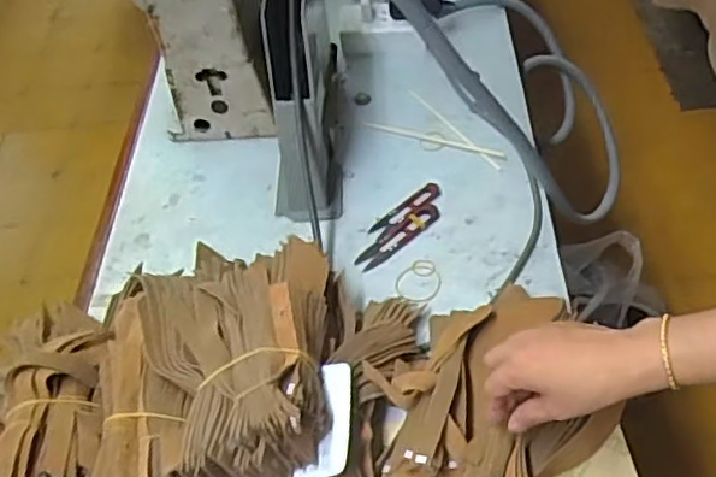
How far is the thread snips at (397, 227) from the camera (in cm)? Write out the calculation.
Edge pixels: (353, 263), (441, 195)
Actual size ≈ 12.5 cm
Size in pixels = √((441 − 353)² + (263 − 195)²) = 111 px
Focal length ≈ 710 px
Depth = focal length × actual size ÷ size in pixels = 710 × 12.5 ÷ 111 = 80.0 cm
